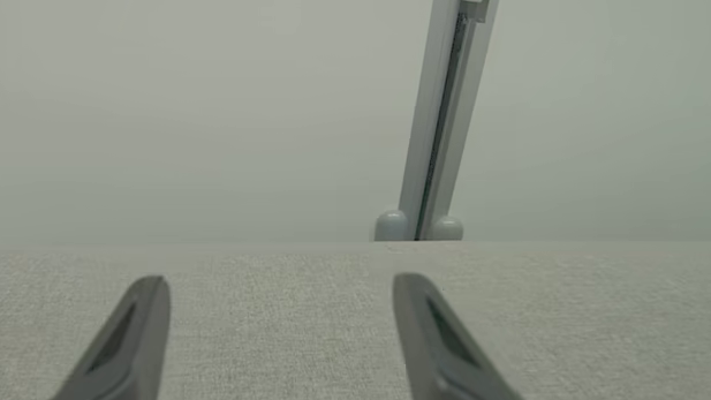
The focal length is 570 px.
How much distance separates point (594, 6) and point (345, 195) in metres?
0.337

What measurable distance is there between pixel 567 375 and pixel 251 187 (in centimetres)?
47.4

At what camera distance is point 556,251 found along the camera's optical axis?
16.10 inches

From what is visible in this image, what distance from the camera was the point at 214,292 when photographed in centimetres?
31.0

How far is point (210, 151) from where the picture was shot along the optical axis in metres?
0.646

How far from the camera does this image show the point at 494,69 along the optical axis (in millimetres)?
657

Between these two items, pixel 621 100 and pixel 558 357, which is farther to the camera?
pixel 621 100

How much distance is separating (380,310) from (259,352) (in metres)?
0.077

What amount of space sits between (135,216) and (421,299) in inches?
24.80

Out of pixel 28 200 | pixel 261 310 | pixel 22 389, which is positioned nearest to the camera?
pixel 22 389

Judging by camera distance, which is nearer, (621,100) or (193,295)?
(193,295)

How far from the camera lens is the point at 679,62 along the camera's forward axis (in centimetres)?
68.7

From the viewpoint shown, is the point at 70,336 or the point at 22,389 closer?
the point at 22,389

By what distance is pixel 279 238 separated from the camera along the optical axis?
0.707m

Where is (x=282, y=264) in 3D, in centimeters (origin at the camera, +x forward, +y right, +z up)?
(35.1, -4.6, -4.1)

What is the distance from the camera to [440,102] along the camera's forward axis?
679 mm

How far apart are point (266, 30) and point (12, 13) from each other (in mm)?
256

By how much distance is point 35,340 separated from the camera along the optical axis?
254 mm

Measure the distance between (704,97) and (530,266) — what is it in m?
0.474

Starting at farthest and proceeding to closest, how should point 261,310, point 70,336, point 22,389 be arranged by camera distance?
point 261,310, point 70,336, point 22,389

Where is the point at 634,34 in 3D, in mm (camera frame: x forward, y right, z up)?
(665, 304, 180)

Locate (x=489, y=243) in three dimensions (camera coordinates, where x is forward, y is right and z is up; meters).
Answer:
(0.411, 0.094, -0.032)

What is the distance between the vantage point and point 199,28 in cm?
58.7
